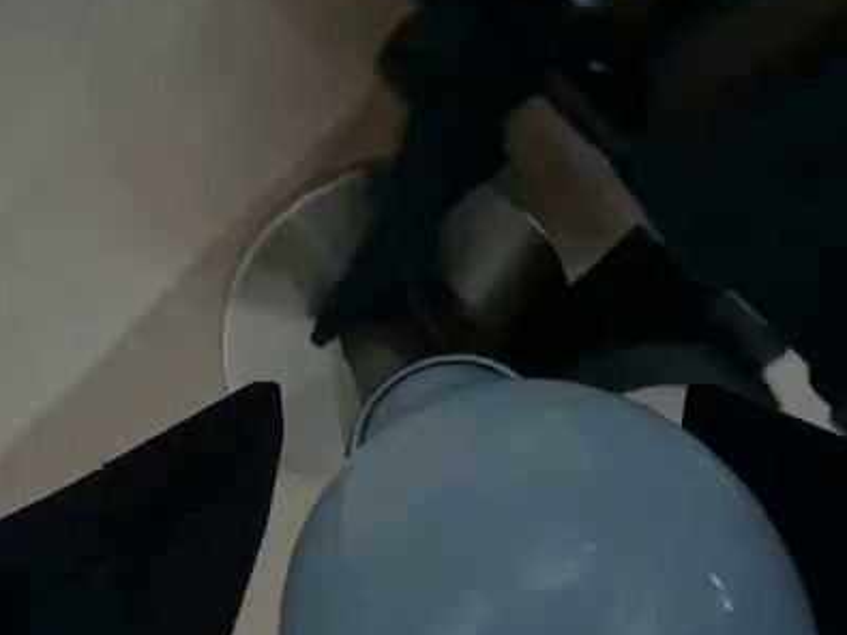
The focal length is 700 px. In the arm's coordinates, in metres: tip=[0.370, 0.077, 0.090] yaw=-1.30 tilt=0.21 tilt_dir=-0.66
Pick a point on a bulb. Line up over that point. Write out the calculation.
Bulb: pixel (547, 528)
Spot straight below the gripper: (476, 411)
Offset right in the picture ≈ -0.004 m
Offset up in the picture ≈ 0.006 m (measured in the arm's xy plane; from this camera angle, the point appears below the landing spot)
Picture right, in the arm's axes = (cos(yaw), sin(yaw)) = (cos(-1.30), sin(-1.30)) = (0.267, -0.964)
Picture up, in the arm's axes = (-sin(yaw), cos(yaw)) = (0.964, 0.267)
Move = offset right × picture right + offset up × picture up = -0.004 × (0.267, -0.964) + 0.006 × (0.964, 0.267) = (0.005, 0.005) m
Goal = tip + move = (0.370, 0.077) + (0.005, 0.005) = (0.375, 0.082) m
Distance to move = √(0.005² + 0.005²) = 0.007 m
Lined up before the move (within 0.02 m)? 0.007 < 0.02, so yes
